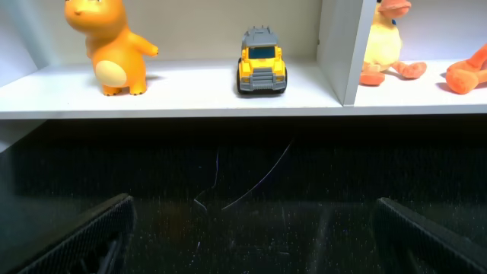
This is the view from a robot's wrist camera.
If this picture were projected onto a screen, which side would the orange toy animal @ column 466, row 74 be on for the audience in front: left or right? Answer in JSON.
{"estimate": "right"}
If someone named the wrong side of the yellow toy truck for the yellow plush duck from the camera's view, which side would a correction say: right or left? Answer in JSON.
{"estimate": "right"}
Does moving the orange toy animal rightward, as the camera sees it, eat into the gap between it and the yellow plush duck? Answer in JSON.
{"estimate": "no"}
